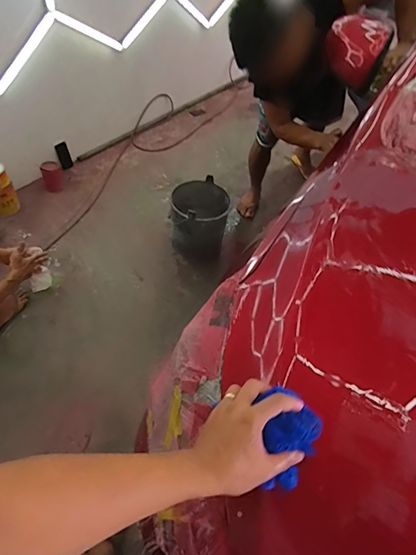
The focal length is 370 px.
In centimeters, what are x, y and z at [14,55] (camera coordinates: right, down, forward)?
(-94.4, -107.7, 181.9)

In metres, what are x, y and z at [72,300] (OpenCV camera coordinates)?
(-0.628, 0.105, 1.730)

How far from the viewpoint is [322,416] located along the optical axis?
543 mm

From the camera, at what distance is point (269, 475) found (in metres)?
0.443

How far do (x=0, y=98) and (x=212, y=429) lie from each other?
2.036 meters

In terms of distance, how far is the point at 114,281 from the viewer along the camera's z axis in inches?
73.78

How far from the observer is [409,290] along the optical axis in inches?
24.97

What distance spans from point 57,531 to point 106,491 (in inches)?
2.07

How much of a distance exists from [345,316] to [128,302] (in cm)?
131.8

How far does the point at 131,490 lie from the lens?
38.1 cm

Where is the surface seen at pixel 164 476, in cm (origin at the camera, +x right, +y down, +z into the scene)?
(-4.7, 21.5, 40.2)

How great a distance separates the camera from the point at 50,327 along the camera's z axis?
1.614 metres

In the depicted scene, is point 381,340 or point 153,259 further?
point 153,259

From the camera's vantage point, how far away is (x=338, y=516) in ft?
1.619

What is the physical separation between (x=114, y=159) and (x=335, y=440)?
91.14 inches

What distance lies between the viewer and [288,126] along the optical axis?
152.8 centimetres

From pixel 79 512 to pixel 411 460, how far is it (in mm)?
418

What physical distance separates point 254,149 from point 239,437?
6.027 ft

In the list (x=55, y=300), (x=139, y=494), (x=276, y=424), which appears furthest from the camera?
(x=55, y=300)

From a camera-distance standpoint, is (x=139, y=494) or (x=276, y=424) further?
(x=276, y=424)

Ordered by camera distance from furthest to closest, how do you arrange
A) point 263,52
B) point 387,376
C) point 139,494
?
point 263,52, point 387,376, point 139,494

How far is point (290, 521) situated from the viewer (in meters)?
0.511

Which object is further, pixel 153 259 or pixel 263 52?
pixel 153 259
